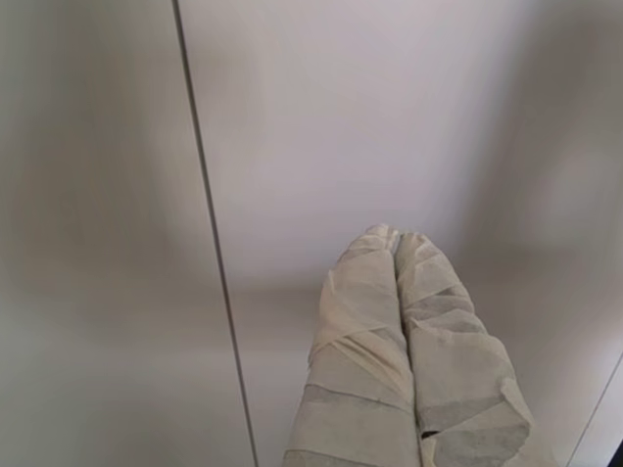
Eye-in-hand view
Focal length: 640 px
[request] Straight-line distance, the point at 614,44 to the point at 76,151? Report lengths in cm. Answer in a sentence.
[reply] As the crow flies, the point at 614,44 to the point at 76,151 is 43.1 centimetres.
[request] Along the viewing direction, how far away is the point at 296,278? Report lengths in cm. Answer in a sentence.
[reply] The estimated depth of the point at 296,278 from the camera is 64.9 centimetres.
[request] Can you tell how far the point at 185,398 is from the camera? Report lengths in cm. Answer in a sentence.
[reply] The point at 185,398 appears at a camera distance of 77.9 centimetres.
